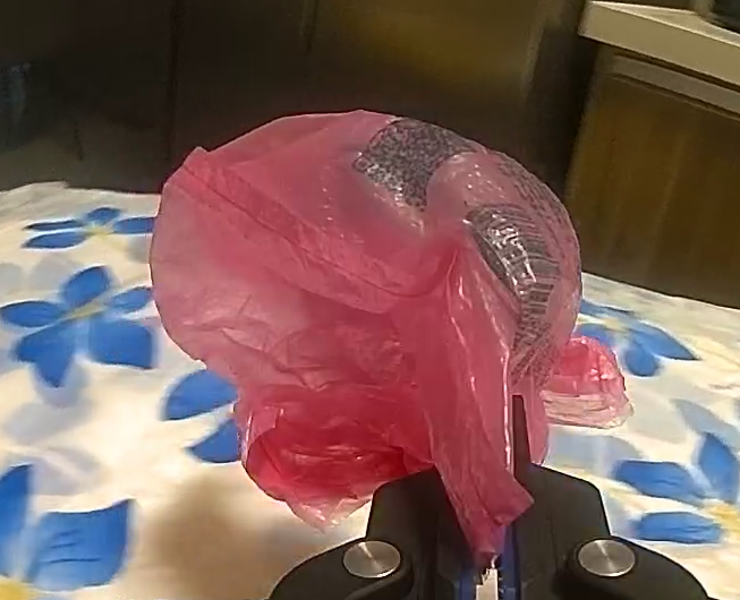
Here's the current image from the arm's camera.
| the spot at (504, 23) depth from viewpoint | 776 mm |
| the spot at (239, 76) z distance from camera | 1084 mm |
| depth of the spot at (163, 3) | 1202 mm |
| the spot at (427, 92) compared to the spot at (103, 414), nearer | the spot at (103, 414) |
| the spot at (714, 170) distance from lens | 800 mm |
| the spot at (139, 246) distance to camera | 435 mm |
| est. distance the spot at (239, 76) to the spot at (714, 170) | 737 mm |
